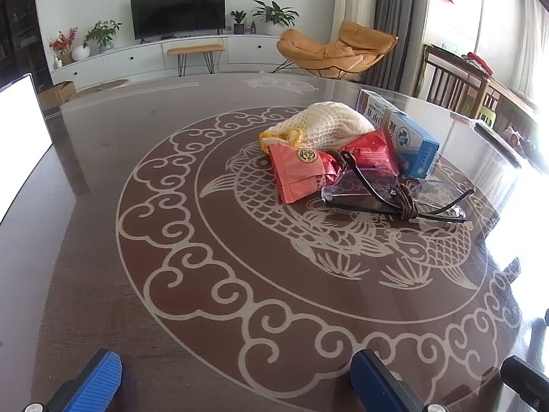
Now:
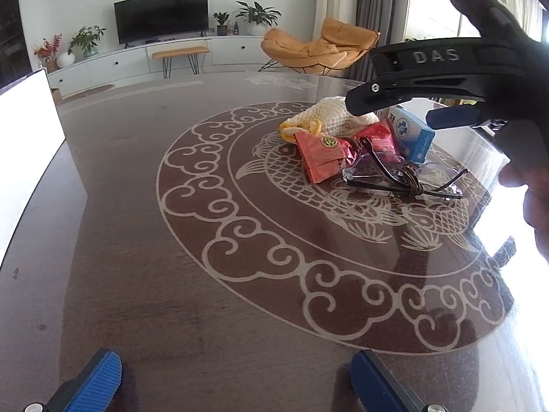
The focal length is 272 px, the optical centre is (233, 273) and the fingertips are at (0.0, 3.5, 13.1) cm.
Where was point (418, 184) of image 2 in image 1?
[413, 205]
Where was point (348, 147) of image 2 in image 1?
[330, 162]
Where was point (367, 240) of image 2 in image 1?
[337, 276]
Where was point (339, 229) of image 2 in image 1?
[304, 261]
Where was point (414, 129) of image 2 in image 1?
[415, 140]
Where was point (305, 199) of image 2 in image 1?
[271, 223]
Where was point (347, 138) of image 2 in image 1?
[332, 150]
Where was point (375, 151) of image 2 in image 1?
[361, 167]
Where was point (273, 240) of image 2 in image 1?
[222, 272]
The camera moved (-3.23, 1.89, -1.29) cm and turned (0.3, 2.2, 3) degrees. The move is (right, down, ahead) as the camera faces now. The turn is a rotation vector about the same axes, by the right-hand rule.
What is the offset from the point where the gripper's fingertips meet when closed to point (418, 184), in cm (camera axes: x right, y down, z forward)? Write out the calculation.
In image 1: (413, 205)
Lens distortion: too large to triangulate
Depth by eye ≈ 16.7 cm
Right of the camera ≈ 14.4 cm
Down from the camera ≈ -6.9 cm
Offset = (right, down, depth) - fingertips = (14.4, -6.9, 16.7) - (0.0, 3.5, 13.1) = (14.4, -10.4, 3.6) cm
Would closing now pinch that exact spot? no
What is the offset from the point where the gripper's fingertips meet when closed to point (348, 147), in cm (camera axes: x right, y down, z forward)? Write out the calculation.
In image 1: (330, 162)
Lens distortion: too large to triangulate
Depth by eye ≈ 17.3 cm
Right of the camera ≈ 8.6 cm
Down from the camera ≈ -9.3 cm
Offset = (right, down, depth) - fingertips = (8.6, -9.3, 17.3) - (0.0, 3.5, 13.1) = (8.6, -12.8, 4.2) cm
Would closing now pinch that exact spot? no
